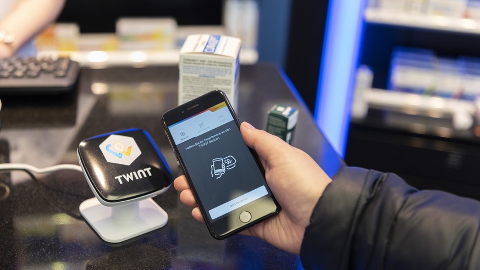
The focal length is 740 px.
Query: What's the distance between the white terminal stand at column 122, row 218 and the black smartphone at column 219, row 165?
A. 118 millimetres
B. 241 millimetres
C. 1000 millimetres
D. 491 millimetres
Result: A. 118 millimetres
Query: Depth check: is the black smartphone at column 219, row 165 in front of the spot at pixel column 23, row 130 from the camera's point of view?
A. Yes
B. No
Result: A. Yes
Query: At what distance from the camera does the spot at pixel column 127, row 109 appear?
A. 632 millimetres
B. 1050 millimetres
Result: B. 1050 millimetres
Query: What's the depth to the white box at column 209, row 66?
A. 576 millimetres
B. 1419 millimetres
C. 904 millimetres
Result: C. 904 millimetres
Query: Estimate the distance from the camera to the white terminal stand.
A. 1699 millimetres
B. 787 millimetres
C. 364 millimetres
D. 3671 millimetres
Result: B. 787 millimetres
Query: Please determine how far apart the spot at pixel column 432, row 197 and the twint beacon terminal at column 123, row 183 are.
A. 160 millimetres
B. 315 millimetres
Result: B. 315 millimetres
Query: Estimate the camera's range to the twint beacon terminal.
A. 330 millimetres
B. 761 millimetres
C. 1155 millimetres
D. 501 millimetres
Result: B. 761 millimetres
